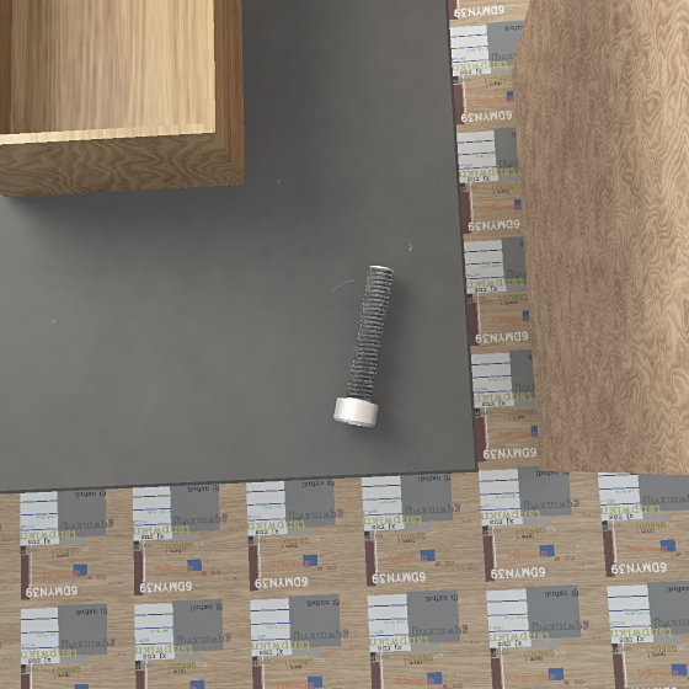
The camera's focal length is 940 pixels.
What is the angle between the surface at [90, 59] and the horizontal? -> 0°
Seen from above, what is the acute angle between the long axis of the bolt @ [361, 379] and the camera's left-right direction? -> 80°
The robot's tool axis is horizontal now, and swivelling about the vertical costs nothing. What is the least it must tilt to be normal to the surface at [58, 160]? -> 0°
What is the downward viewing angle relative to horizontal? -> 82°
